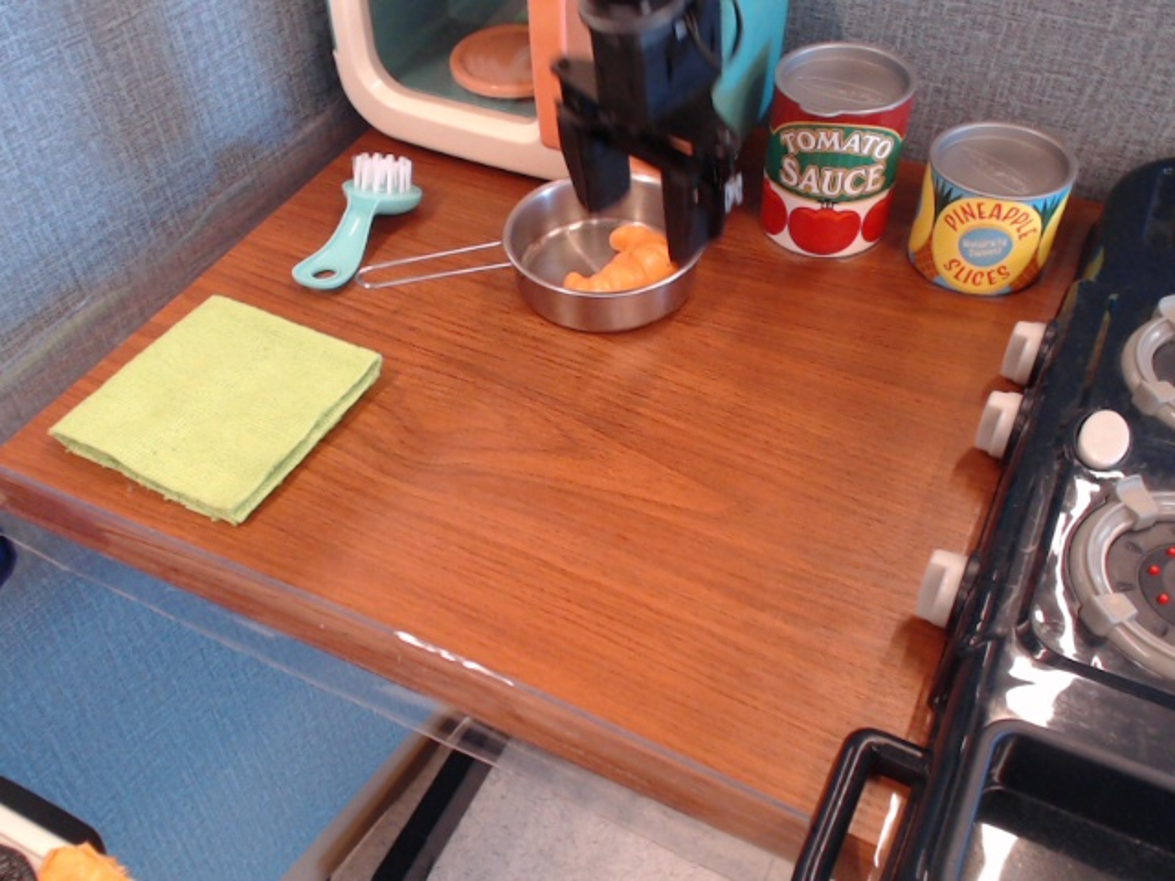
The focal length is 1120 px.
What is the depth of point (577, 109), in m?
0.48
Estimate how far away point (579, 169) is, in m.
0.50
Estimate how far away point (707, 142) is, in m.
0.43
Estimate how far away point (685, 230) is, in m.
0.46
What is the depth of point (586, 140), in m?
0.48
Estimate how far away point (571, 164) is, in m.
0.50
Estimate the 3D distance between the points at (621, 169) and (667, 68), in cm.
8.1
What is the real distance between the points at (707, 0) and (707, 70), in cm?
3.0
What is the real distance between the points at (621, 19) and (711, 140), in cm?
5.7
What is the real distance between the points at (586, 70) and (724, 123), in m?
0.07
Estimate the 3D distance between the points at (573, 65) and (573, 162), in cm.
4.1
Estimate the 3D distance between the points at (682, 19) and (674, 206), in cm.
7.2
